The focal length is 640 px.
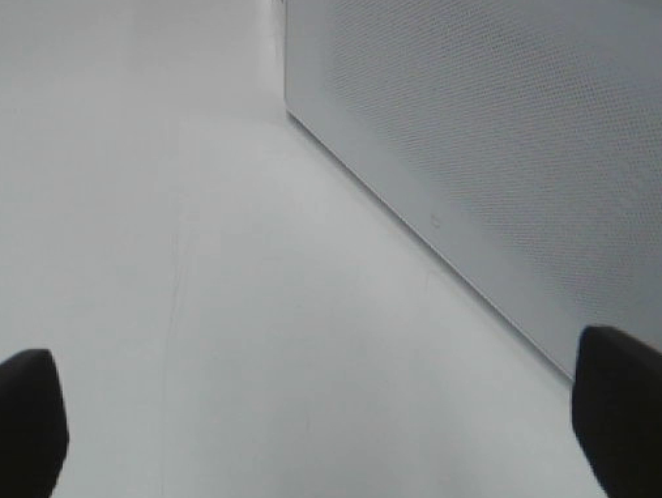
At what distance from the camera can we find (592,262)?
0.333 m

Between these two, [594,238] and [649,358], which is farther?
[594,238]

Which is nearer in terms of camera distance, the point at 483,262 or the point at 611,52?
the point at 611,52

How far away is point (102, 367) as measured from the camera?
39.3cm

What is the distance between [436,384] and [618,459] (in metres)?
0.291

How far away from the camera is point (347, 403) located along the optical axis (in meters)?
0.386

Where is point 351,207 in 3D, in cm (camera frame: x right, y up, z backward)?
(1.6, 3.1, -48.0)

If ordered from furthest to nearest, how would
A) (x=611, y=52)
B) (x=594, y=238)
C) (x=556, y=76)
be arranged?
(x=594, y=238), (x=556, y=76), (x=611, y=52)

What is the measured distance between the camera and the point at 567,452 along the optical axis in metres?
0.374

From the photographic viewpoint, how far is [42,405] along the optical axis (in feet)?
0.368

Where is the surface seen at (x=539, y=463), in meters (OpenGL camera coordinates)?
(0.117, -0.120, -0.370)

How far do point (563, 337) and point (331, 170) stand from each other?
21.4 centimetres

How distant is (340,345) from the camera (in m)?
0.409

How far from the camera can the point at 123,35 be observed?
1.959 feet

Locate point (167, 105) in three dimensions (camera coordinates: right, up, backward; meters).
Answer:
(-0.138, 0.122, -0.541)

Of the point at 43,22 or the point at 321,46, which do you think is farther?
the point at 43,22

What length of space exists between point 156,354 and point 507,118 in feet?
0.814

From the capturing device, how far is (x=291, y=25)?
18.23 inches

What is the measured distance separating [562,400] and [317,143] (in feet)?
0.866

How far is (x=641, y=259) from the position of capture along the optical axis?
30.6cm

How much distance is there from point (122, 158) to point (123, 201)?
0.046m

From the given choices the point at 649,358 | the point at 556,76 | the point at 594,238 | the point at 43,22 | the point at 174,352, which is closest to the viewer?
the point at 649,358

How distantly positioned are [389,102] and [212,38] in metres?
0.264
